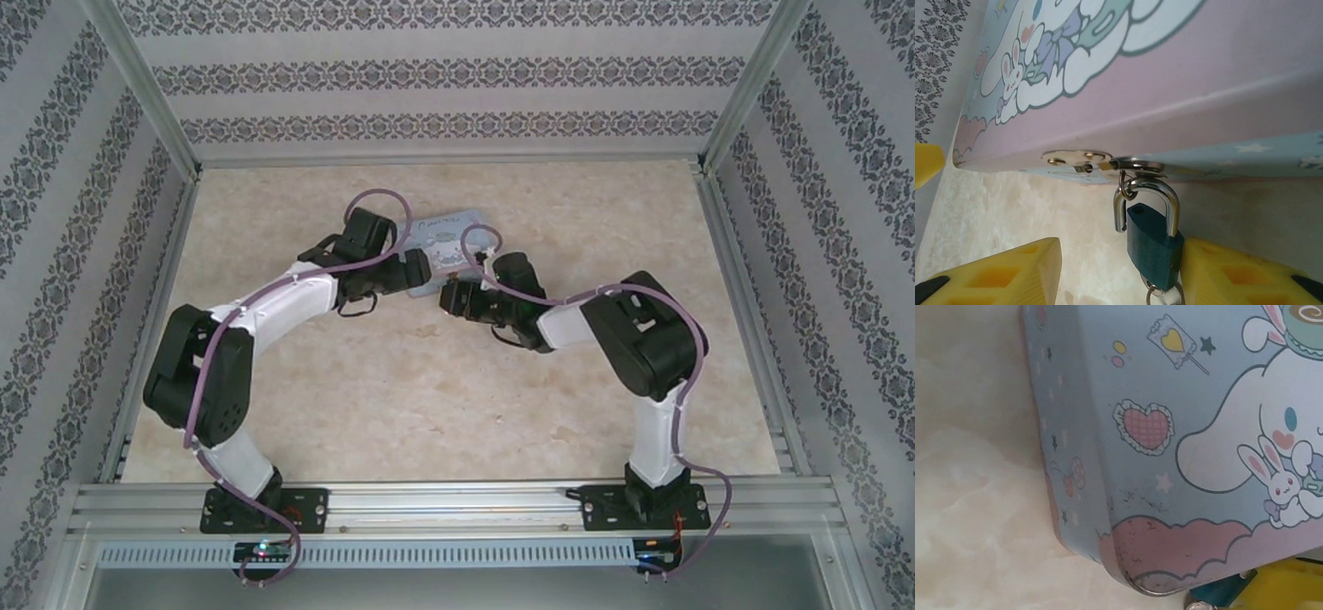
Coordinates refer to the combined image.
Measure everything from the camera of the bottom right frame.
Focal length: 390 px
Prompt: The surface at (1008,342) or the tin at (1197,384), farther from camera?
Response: The surface at (1008,342)

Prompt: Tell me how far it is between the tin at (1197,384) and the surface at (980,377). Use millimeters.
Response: 97 millimeters

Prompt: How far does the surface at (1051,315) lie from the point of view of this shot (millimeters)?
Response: 134 millimeters

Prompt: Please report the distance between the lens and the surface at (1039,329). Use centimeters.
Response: 15.3 centimeters

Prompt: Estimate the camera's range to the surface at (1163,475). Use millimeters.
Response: 115 millimeters

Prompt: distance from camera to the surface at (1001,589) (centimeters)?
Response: 16.4 centimeters

